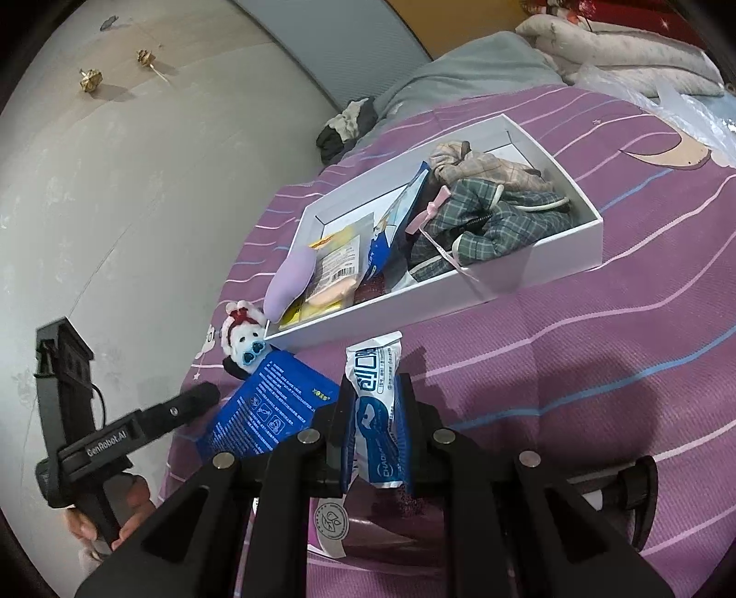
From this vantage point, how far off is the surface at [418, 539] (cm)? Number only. 9.5
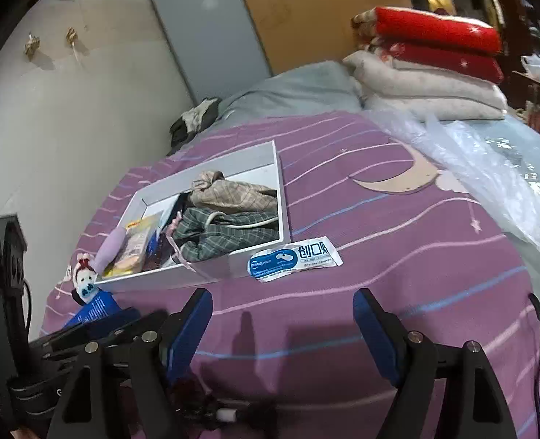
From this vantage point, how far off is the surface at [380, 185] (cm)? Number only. 20.8
